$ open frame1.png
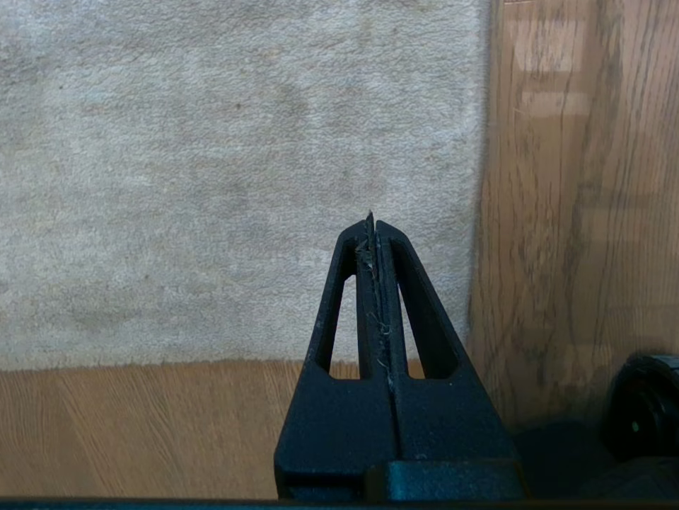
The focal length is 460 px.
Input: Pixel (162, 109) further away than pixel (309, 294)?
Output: No
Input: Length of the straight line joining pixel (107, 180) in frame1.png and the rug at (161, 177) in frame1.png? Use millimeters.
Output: 54
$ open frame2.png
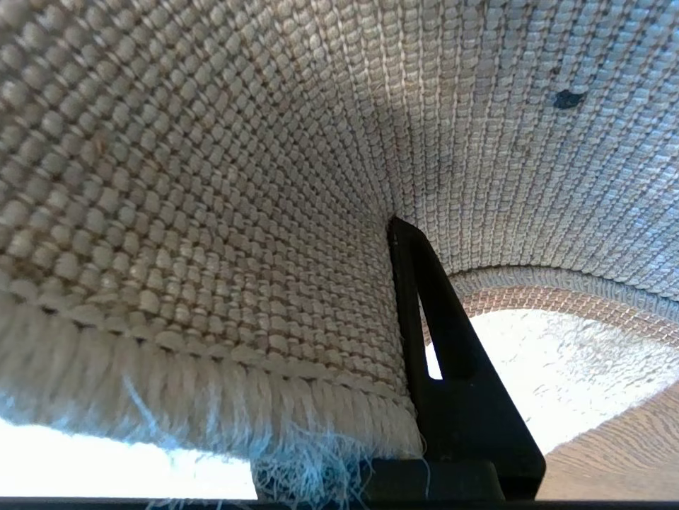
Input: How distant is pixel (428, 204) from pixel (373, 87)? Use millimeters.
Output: 46
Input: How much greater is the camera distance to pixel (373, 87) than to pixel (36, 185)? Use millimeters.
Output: 41
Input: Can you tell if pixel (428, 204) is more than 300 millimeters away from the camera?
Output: No
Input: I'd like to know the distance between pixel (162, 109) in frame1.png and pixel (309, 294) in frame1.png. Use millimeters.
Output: 228
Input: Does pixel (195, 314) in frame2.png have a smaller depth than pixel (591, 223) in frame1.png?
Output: Yes
